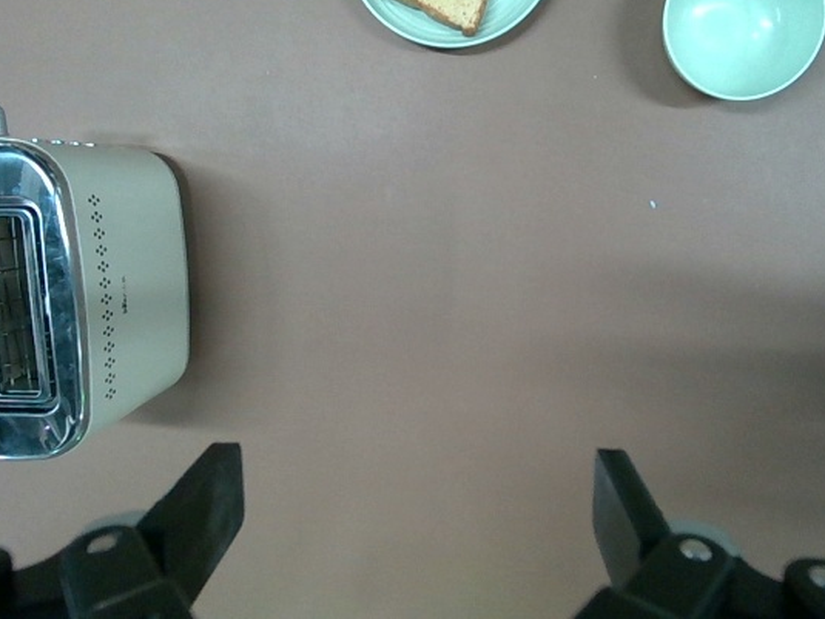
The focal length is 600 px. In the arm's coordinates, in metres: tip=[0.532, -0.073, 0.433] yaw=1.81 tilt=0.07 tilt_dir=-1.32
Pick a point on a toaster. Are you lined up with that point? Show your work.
Toaster: at (73, 283)
Spot straight below the gripper: (479, 278)
Offset right in the image ~ -0.297 m
Offset up in the image ~ 0.023 m
Image right, in the arm's axes = (cos(yaw), sin(yaw)) = (cos(1.81), sin(1.81)) = (-0.237, 0.972)
Image up, in the arm's axes = (-sin(yaw), cos(yaw)) = (-0.972, -0.237)
Move = offset right * image right + offset up * image up = -0.297 * (-0.237, 0.972) + 0.023 * (-0.972, -0.237) = (0.048, -0.294) m
New position = tip + move = (0.532, -0.073) + (0.048, -0.294) = (0.580, -0.367) m
Length of the move = sqrt(0.048**2 + (-0.294)**2) = 0.298 m
Lined up (within 0.02 m)? 0.298 >= 0.02, so no
